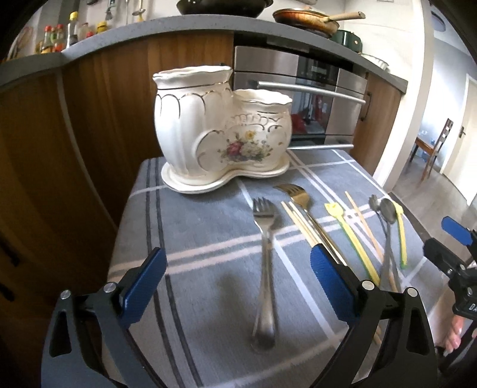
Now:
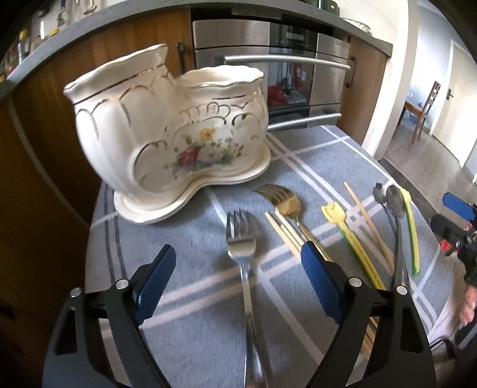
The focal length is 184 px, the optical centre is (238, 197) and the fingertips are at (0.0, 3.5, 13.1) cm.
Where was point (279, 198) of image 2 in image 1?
[294, 191]
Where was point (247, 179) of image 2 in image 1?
[271, 175]
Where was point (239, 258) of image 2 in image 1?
[261, 228]
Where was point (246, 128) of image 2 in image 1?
[277, 136]
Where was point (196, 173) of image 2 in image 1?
[235, 164]
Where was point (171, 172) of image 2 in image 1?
[220, 157]
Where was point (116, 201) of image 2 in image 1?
[163, 175]
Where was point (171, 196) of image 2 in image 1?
[213, 177]
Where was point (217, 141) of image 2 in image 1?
[256, 141]
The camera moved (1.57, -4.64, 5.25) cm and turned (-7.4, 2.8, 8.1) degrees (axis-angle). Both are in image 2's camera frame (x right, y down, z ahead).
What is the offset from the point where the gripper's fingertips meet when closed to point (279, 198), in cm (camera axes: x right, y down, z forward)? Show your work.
In image 1: (294, 191)
Lens distortion: small
Corrected for the turn = (294, 191) rotated by (7.4, -2.8, -8.1) degrees = (282, 160)
Parallax in y = 160 − 198 = -38 px
Pixels from centre = 160 − 197 = -37 px
Depth = (focal length × move down − pixels from centre × move ahead) / parallax = (184 × (-4.64) − (-37) × 5.25) / (-38) = (-853.76 − (-194.25)) / (-38) = -659.51 / (-38) = 17.4 cm
Right of the camera = (x − centre x) × depth / focal length = (279 − 238) × 17.4 / 184 = 3.9 cm
Down from the camera = (y − centre y) × depth / focal length = (198 − 197) × 17.4 / 184 = 0.1 cm
Offset = (right, down, depth) − fingertips = (3.9, 0.1, 17.4) − (0.0, 3.5, 13.1) = (3.9, -3.4, 4.3) cm
If I closed now, would that point be between the fingertips? no
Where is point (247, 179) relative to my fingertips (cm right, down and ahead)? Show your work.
In image 1: (271, 175)
Lens distortion: small
Corrected for the turn = (271, 175) rotated by (7.4, -2.8, -8.1) degrees = (257, 147)
Parallax in y = 147 − 179 = -32 px
Pixels from centre = 147 − 197 = -50 px
Depth = (focal length × move down − pixels from centre × move ahead) / parallax = (184 × (-4.64) − (-50) × 5.25) / (-32) = (-853.76 − (-262.5)) / (-32) = -591.26 / (-32) = 18.5 cm
Right of the camera = (x − centre x) × depth / focal length = (247 − 238) × 18.5 / 184 = 0.9 cm
Down from the camera = (y − centre y) × depth / focal length = (179 − 197) × 18.5 / 184 = -1.8 cm
Offset = (right, down, depth) − fingertips = (0.9, -1.8, 18.5) − (0.0, 3.5, 13.1) = (0.9, -5.3, 5.4) cm
If I closed now, would that point be between the fingertips? no
